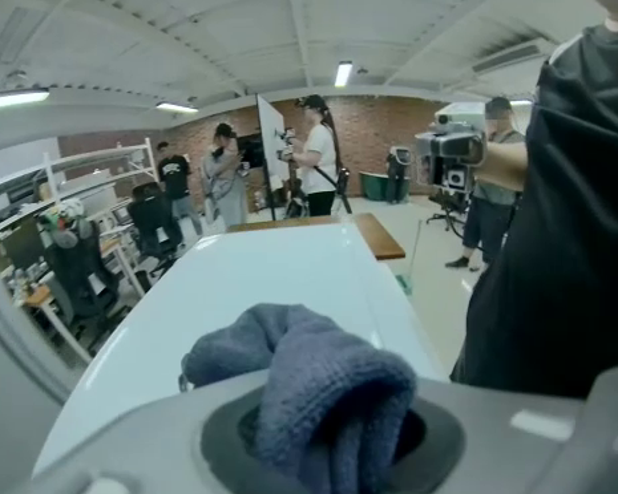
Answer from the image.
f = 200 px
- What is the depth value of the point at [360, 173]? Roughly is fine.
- 430 centimeters
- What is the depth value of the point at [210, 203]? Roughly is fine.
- 230 centimeters
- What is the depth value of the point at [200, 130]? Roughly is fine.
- 412 centimeters
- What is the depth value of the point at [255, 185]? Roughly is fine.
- 427 centimeters
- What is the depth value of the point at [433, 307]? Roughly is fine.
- 139 centimeters
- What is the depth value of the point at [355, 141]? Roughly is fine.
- 416 centimeters
